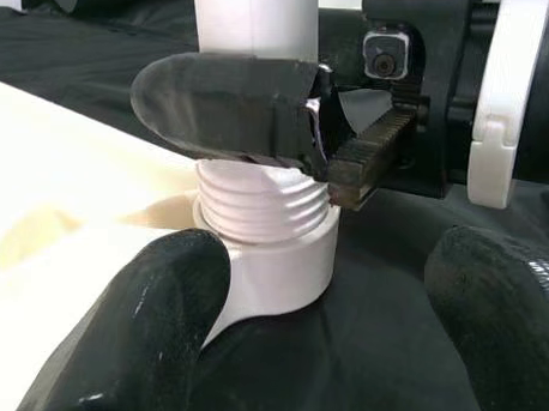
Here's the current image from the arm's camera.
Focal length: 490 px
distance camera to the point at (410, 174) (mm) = 131
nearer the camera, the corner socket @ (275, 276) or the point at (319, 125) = point at (319, 125)
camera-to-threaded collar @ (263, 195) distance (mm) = 137
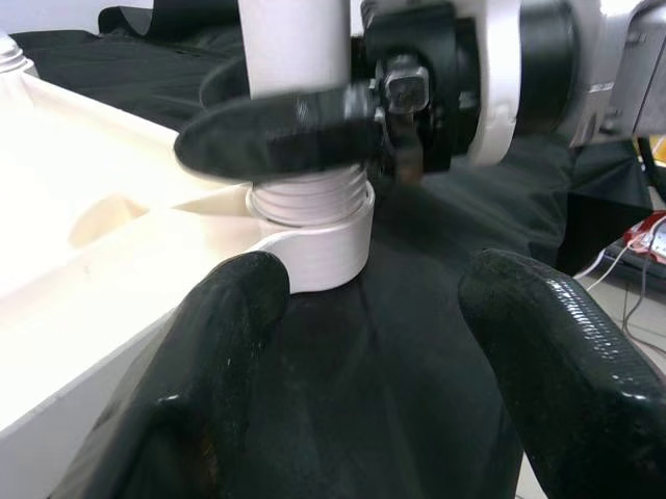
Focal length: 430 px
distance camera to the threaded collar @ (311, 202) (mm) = 147
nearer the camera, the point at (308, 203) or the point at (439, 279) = point at (308, 203)
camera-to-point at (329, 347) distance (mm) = 156
